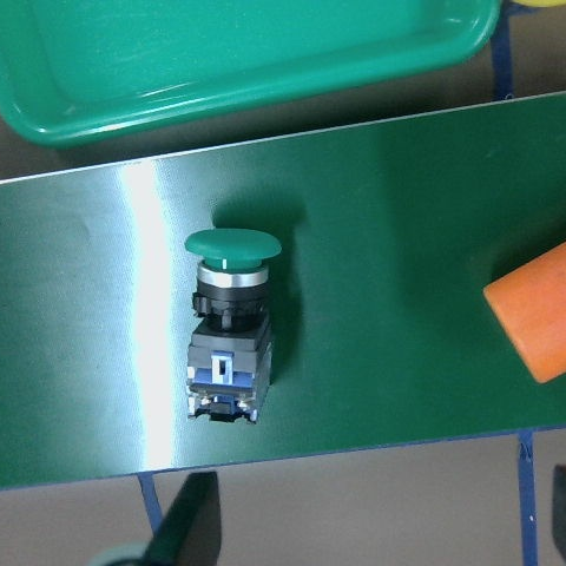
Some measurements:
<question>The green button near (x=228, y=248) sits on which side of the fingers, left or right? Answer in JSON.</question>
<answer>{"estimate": "left"}</answer>
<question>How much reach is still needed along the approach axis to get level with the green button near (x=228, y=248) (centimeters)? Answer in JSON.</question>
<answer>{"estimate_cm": 6.1}</answer>
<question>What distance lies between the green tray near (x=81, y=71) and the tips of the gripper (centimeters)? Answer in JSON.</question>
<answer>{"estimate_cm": 25.8}</answer>
